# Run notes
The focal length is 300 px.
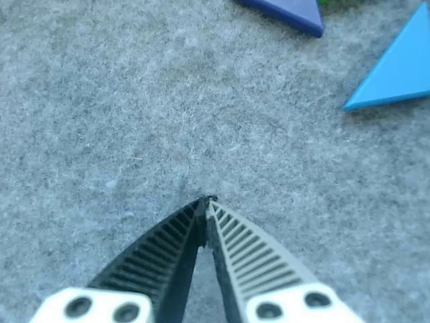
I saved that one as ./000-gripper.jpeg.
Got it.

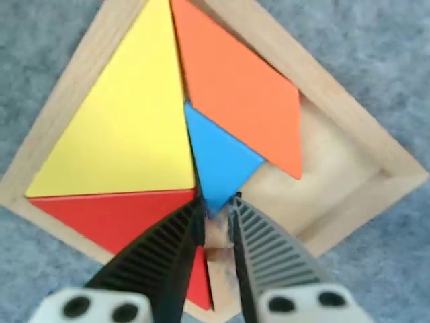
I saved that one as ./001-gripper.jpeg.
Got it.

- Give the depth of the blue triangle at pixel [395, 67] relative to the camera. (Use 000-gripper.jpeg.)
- Approximately 4.6 inches.
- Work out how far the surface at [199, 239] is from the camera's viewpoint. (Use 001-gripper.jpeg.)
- About 4.8 inches from the camera.
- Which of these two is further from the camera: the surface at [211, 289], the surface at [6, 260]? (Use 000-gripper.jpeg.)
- the surface at [6, 260]
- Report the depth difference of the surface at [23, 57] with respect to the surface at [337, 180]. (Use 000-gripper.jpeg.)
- by 1.7 inches
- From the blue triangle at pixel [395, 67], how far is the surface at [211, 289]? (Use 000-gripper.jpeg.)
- They're about 4.7 inches apart.
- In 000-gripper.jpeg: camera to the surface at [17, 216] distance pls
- 6.5 inches, roughly.
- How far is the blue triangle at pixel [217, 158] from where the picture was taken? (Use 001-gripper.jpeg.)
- 4.6 inches, roughly.
